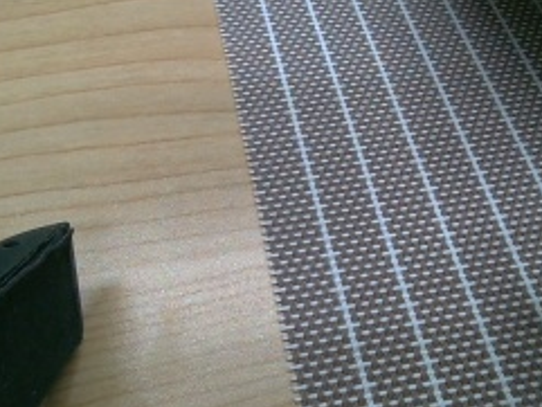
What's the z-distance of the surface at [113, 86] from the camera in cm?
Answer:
About 12.6 cm.
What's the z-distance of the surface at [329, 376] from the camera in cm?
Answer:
About 9.3 cm.
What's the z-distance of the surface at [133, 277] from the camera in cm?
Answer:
About 10.2 cm.
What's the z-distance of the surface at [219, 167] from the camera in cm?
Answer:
About 11.5 cm.
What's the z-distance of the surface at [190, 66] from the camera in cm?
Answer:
About 12.9 cm.
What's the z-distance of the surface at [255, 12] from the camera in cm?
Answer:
About 13.9 cm.
